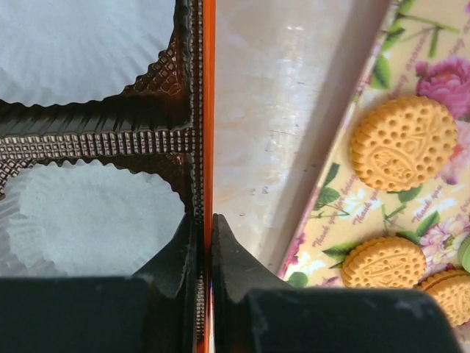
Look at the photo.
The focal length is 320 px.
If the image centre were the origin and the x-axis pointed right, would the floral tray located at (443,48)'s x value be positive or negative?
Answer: positive
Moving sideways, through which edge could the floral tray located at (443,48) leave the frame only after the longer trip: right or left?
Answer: left
